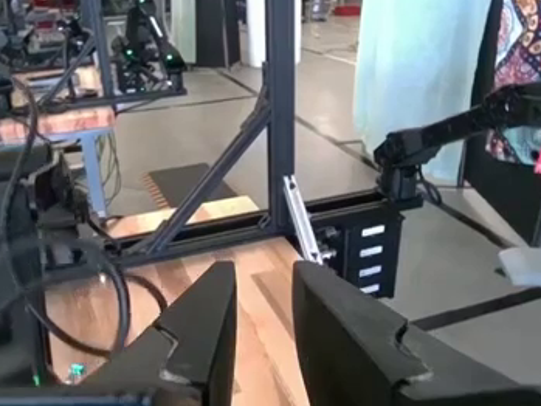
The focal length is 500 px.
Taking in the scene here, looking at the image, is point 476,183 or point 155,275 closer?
point 155,275

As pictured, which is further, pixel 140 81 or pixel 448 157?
pixel 448 157

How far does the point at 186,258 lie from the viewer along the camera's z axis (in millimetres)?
817

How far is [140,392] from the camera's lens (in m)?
0.035

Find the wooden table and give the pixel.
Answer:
[239,251]

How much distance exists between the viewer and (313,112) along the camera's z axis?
4.509m

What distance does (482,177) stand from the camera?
9.228ft

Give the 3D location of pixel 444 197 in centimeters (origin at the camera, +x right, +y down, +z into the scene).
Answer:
(101.4, -3.3, 305.6)

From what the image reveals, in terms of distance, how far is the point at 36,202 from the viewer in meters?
0.437

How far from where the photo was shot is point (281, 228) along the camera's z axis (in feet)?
2.860

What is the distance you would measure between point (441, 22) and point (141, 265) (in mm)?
2456

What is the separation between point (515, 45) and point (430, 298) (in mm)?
1193

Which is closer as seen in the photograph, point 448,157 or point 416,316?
point 416,316

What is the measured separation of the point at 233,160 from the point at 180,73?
1.253 metres

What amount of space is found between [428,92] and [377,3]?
590mm

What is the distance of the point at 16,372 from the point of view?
0.373 m

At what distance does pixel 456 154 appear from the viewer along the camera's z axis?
3.067m

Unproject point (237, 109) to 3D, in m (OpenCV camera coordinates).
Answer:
(-0.312, -0.872, 4.660)
